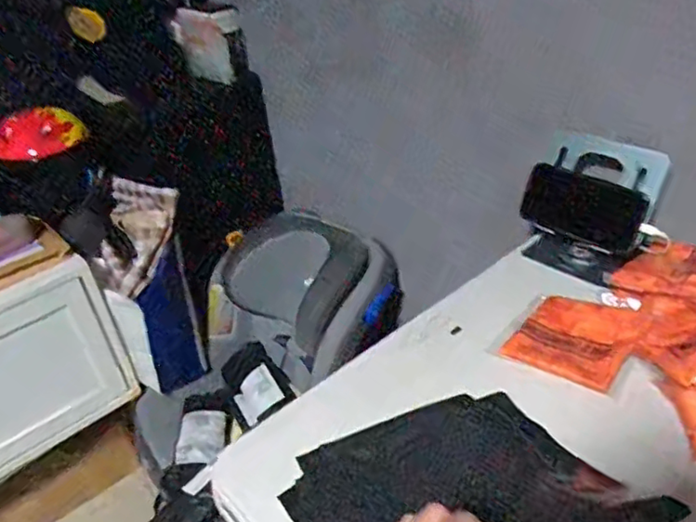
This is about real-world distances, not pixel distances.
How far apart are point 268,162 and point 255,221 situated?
136 mm

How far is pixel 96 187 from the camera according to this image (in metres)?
1.228

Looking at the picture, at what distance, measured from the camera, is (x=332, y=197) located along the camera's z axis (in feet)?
4.851

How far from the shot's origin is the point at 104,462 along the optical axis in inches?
59.75

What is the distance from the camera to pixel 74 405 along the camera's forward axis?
1.243 metres

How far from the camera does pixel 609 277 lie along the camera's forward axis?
73.9 centimetres

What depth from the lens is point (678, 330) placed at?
63.7 centimetres

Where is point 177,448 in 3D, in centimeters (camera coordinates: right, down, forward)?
(-37.5, 41.3, 133.5)

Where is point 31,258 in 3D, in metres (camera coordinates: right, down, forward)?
(-0.604, -0.004, 1.159)

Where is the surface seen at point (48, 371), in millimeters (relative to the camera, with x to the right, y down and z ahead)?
(-595, 219, 1203)

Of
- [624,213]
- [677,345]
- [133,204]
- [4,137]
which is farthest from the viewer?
[133,204]

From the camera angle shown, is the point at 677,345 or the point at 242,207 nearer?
the point at 677,345

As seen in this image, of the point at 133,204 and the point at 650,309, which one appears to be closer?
the point at 650,309

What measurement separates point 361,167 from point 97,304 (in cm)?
66.0

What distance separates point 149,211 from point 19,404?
45.4 cm

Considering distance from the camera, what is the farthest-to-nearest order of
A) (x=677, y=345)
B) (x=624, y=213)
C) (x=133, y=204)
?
(x=133, y=204) → (x=624, y=213) → (x=677, y=345)

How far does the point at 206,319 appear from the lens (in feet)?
4.475

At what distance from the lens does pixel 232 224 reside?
4.442 feet

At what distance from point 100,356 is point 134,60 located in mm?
596

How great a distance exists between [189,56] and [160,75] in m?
0.075

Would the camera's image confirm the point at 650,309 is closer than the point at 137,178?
Yes

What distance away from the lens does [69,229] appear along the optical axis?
3.901ft

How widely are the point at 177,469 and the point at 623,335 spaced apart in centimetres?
93.6
